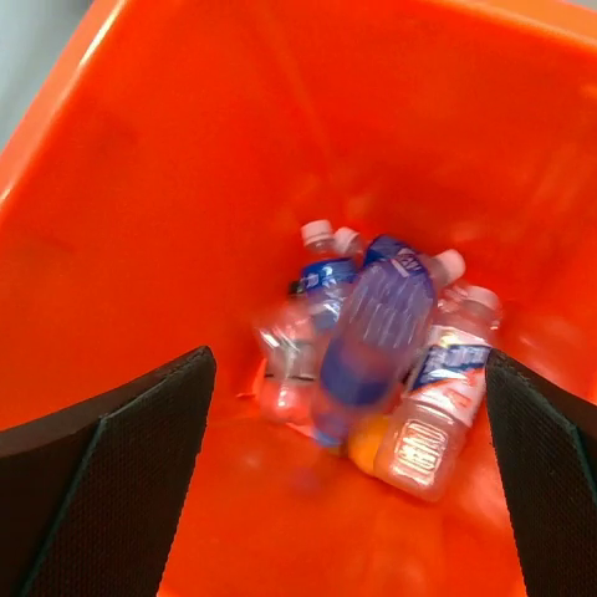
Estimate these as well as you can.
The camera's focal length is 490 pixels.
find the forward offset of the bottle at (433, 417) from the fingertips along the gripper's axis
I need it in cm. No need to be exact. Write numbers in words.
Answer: ten centimetres
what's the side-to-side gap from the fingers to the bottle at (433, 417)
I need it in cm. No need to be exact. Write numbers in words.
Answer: six centimetres to the right
